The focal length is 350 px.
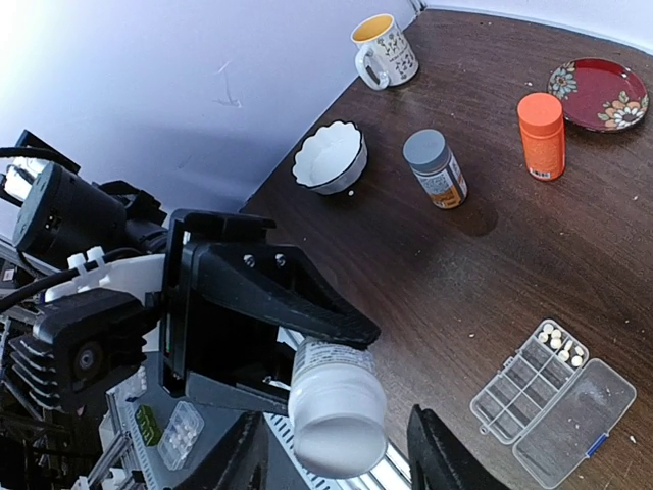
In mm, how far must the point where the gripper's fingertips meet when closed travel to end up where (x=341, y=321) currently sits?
45

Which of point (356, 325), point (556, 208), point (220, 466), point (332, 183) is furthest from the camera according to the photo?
point (332, 183)

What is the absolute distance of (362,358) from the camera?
118 mm

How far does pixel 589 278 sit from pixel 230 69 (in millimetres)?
681

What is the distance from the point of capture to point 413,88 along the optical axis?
23.06 inches

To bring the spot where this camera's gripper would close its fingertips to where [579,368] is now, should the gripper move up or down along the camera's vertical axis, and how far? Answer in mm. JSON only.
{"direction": "down", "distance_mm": 72}

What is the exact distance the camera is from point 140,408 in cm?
59.2

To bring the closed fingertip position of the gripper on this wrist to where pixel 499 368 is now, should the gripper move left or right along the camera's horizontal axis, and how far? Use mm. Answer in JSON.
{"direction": "right", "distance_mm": 180}

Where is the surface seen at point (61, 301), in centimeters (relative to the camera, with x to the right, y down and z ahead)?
(-9.6, 2.1, 9.6)

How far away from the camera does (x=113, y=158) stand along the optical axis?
0.559 m

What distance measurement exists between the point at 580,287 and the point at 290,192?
503mm

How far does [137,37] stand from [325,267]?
52.5cm

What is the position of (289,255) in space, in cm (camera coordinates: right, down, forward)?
(-2.1, 0.7, 17.1)

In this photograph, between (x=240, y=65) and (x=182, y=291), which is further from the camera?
(x=240, y=65)

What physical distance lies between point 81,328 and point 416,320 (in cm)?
37.4

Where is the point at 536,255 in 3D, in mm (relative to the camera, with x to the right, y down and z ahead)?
(238, 15, 355)

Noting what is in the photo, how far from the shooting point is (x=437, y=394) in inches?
13.90

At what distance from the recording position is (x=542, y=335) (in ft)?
1.027

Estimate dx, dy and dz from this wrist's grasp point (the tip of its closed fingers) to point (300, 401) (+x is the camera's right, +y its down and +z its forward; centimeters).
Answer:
(-1.1, -0.6, 0.6)

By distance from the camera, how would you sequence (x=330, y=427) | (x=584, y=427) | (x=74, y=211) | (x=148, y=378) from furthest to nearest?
(x=148, y=378) > (x=584, y=427) > (x=74, y=211) > (x=330, y=427)

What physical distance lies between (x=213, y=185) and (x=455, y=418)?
0.627m

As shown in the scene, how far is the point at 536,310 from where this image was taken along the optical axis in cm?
33.2

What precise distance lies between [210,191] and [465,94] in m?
0.540

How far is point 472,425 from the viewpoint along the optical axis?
315 millimetres

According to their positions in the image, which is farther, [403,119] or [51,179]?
[403,119]

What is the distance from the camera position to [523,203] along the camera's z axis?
389mm

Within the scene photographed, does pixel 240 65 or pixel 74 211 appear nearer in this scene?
pixel 74 211
